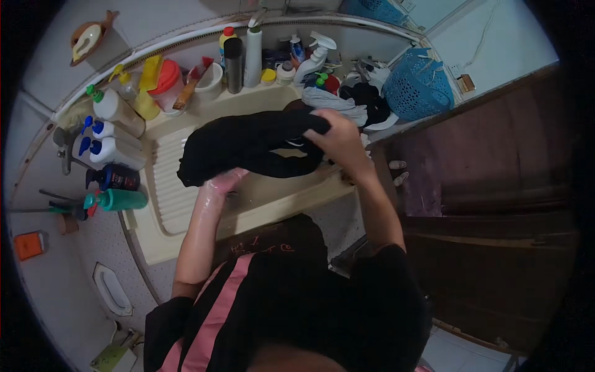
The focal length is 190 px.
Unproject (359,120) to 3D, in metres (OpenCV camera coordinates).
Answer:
(0.230, -0.217, 0.620)

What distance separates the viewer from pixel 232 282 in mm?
256

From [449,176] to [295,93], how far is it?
2273 millimetres

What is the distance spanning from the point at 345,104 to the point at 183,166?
0.508m

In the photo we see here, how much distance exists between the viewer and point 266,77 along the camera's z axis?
605 millimetres

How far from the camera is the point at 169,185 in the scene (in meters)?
0.537

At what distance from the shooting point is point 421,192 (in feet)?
5.545

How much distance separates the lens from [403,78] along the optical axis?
25.04 inches

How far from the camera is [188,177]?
1.148 ft

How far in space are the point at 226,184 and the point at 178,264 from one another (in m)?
0.203

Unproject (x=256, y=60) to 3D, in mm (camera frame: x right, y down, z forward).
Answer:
(-114, -374, 491)

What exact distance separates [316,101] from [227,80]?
303mm

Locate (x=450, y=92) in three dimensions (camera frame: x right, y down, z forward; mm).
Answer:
(783, -450, 632)

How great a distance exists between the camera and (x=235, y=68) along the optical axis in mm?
481

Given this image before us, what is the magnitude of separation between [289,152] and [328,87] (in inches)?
16.85

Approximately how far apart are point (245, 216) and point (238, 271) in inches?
10.84

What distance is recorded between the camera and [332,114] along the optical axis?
287 millimetres

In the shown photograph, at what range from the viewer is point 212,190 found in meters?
0.350
